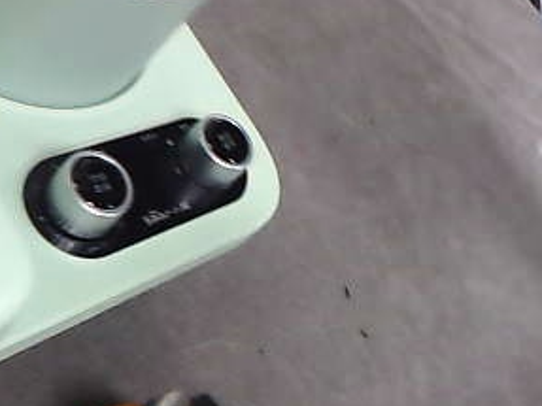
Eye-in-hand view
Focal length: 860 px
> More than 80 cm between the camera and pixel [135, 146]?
No.
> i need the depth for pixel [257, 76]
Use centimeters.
59.0 cm.
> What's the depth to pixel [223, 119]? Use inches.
16.7 in.
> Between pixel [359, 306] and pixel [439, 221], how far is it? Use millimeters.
129 mm.
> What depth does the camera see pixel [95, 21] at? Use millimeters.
339 mm.
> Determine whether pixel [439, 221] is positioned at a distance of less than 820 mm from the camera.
Yes.
